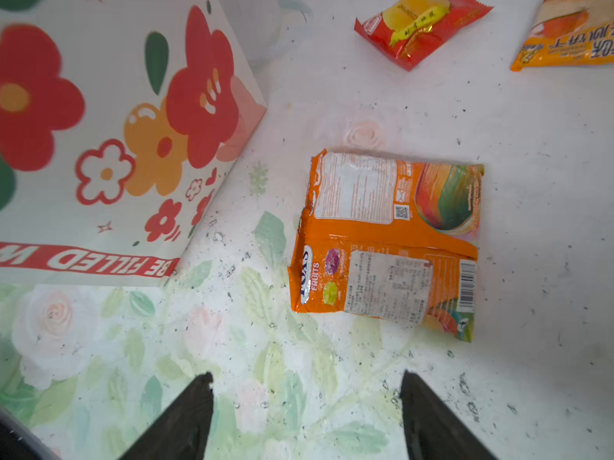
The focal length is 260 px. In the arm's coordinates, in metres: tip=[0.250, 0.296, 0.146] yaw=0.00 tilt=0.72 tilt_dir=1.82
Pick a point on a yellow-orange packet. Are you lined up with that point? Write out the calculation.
Yellow-orange packet: at (594, 26)
Spot straight below the gripper: (336, 339)
Error right in the picture ≈ 0.216 m
Error up in the picture ≈ 0.229 m
Picture right, in the arm's axes = (cos(yaw), sin(yaw)) = (cos(0.00), sin(0.00)) = (1.000, 0.000)
Picture up, in the arm's axes = (-sin(yaw), cos(yaw)) = (0.000, 1.000)
Move = error right × picture right + error up × picture up = 0.216 × (1.000, 0.000) + 0.229 × (0.000, 1.000) = (0.216, 0.229) m
New position = tip + move = (0.250, 0.296) + (0.216, 0.229) = (0.466, 0.525) m
Length of the move = √(0.216² + 0.229²) = 0.315 m
Lined up (within 0.02 m)? 0.315 ≥ 0.02, so no
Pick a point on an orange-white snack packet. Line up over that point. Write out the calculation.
Orange-white snack packet: at (385, 257)
Spot straight below the gripper: (336, 339)
Error right in the picture ≈ 0.041 m
Error up in the picture ≈ 0.058 m
Picture right, in the arm's axes = (cos(yaw), sin(yaw)) = (cos(0.00), sin(0.00)) = (1.000, 0.000)
Picture up, in the arm's axes = (-sin(yaw), cos(yaw)) = (0.000, 1.000)
Move = error right × picture right + error up × picture up = 0.041 × (1.000, 0.000) + 0.058 × (0.000, 1.000) = (0.041, 0.058) m
New position = tip + move = (0.250, 0.296) + (0.041, 0.058) = (0.291, 0.354) m
Length of the move = √(0.041² + 0.058²) = 0.071 m
Lined up before moving (within 0.02 m)? 0.071 ≥ 0.02, so no
